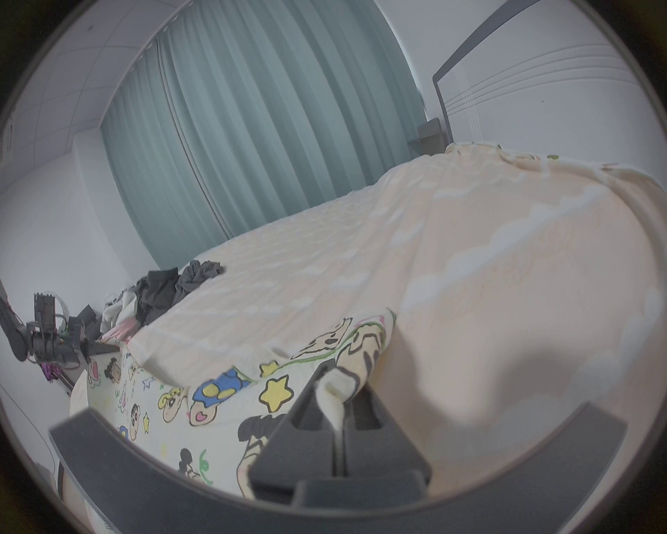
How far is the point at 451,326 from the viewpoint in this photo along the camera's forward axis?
72mm

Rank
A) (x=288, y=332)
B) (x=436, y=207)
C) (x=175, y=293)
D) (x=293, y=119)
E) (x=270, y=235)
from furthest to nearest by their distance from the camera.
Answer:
(x=293, y=119)
(x=270, y=235)
(x=175, y=293)
(x=288, y=332)
(x=436, y=207)

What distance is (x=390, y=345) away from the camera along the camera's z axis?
89 mm

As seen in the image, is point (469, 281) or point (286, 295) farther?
point (286, 295)

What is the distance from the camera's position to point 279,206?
1.280m

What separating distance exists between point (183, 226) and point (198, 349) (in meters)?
1.904

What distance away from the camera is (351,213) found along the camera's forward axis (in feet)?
1.586

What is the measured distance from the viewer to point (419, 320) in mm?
86

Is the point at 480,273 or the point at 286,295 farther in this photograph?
the point at 286,295

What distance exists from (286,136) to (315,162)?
0.268 meters

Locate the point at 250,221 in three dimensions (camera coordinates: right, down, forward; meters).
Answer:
(-0.681, -0.381, 1.384)

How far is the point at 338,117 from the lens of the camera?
0.919 metres

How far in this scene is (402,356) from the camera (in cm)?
8.2

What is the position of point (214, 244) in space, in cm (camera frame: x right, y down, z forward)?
(-114.7, -21.7, 154.7)

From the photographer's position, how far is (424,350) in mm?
75

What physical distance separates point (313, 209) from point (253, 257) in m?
0.439

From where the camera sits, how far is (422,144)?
0.872 metres

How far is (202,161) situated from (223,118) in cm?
40.0

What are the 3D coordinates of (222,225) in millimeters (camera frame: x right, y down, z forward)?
(-991, -372, 1437)

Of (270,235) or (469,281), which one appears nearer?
(469,281)

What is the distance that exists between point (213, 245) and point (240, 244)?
38.50 inches

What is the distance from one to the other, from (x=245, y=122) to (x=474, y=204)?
147.3 centimetres

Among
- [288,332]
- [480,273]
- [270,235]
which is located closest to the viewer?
[480,273]
